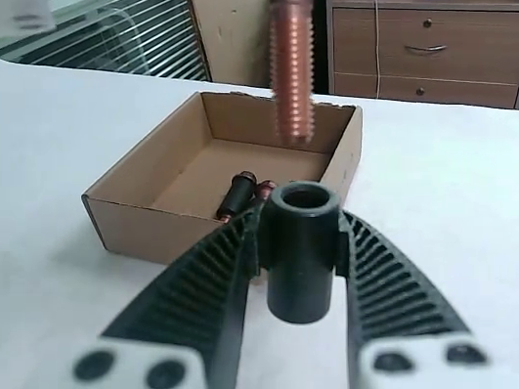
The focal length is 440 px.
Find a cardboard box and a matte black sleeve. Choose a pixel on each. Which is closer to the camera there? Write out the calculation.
Cardboard box: pixel (132, 215), depth ~ 27.5 cm
Matte black sleeve: pixel (302, 263), depth ~ 13.0 cm
Comparison: 13.0 < 27.5
Answer: matte black sleeve
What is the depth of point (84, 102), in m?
0.511
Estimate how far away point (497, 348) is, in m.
0.239
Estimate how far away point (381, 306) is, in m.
0.093
